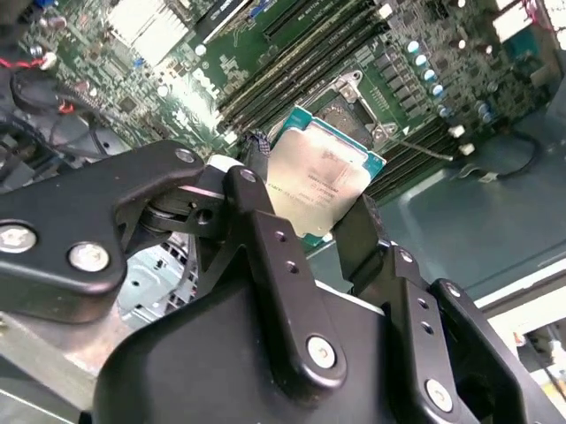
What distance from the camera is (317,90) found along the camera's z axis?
0.939ft

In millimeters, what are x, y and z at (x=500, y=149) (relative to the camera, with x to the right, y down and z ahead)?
(183, -50, 290)

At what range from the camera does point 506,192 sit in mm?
261

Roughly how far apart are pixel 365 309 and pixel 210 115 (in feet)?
0.808

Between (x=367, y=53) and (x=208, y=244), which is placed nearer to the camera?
(x=208, y=244)

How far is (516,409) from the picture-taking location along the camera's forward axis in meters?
0.081

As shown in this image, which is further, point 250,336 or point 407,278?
point 407,278

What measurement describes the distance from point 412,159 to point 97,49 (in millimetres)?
278

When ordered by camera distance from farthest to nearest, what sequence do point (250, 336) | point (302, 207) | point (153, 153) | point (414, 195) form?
1. point (414, 195)
2. point (302, 207)
3. point (153, 153)
4. point (250, 336)

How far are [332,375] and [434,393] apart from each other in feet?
0.079

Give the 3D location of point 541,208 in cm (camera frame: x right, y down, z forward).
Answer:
(17.2, -0.1, 22.9)

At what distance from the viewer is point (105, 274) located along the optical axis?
0.203ft

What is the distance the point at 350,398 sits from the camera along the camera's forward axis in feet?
0.219

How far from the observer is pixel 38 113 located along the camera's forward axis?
0.285 m

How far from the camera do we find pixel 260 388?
6.0cm

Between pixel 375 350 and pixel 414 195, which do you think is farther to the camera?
pixel 414 195

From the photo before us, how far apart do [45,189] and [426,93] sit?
0.290 m

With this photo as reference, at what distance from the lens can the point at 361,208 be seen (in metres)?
0.151

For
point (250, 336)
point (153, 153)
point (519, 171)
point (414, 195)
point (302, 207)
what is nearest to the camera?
point (250, 336)

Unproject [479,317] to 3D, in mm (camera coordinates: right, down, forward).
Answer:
(62, 34, 108)

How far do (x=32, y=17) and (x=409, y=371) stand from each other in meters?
0.326

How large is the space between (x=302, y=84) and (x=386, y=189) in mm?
127

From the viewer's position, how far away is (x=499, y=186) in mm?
270
